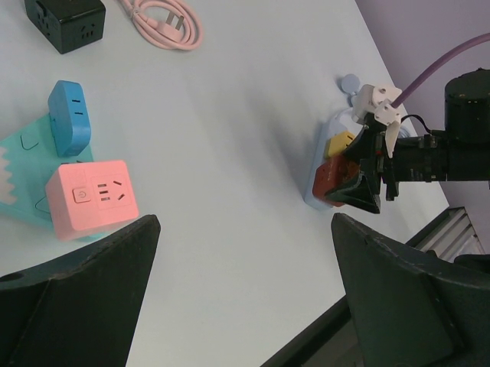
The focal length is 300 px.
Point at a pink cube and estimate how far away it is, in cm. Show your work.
Location: (92, 197)
Endpoints: (50, 206), (132, 185)
Span in pixels = sqrt((132 - 50)**2 + (206 - 185)**2) = 85 px
Actual span ~ 7.4 cm
Distance from the camera = focal length * actual span / span in pixels = 300 * 7.4 / 85 = 26.1 cm
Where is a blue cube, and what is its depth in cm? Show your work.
Location: (69, 116)
Endpoints: (64, 80), (74, 155)
Span in pixels = sqrt((74 - 64)**2 + (155 - 80)**2) = 76 px
Actual span ~ 7.1 cm
Distance from the camera = focal length * actual span / span in pixels = 300 * 7.1 / 76 = 28.0 cm
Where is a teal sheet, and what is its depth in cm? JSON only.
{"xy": [19, 149], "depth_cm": 28.2}
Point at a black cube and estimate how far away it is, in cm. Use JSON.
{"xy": [65, 21], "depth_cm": 32.7}
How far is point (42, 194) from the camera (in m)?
0.28
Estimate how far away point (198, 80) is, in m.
0.46
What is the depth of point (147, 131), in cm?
39.5
